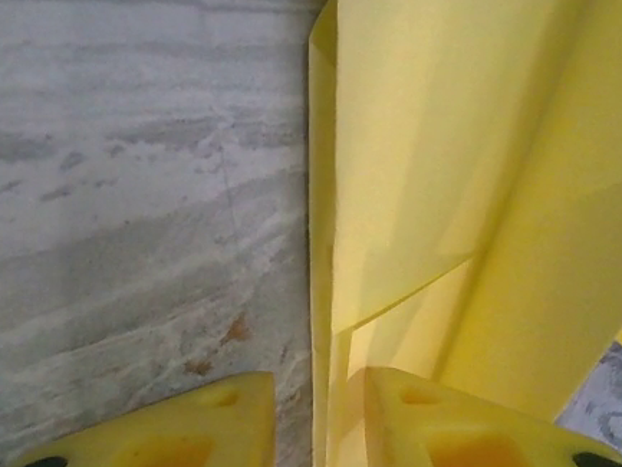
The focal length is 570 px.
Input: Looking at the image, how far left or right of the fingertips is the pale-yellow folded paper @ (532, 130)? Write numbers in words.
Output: right four centimetres
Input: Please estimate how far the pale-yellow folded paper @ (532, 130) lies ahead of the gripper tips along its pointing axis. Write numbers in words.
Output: three centimetres
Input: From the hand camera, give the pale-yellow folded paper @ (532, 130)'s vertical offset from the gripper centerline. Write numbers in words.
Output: up four centimetres
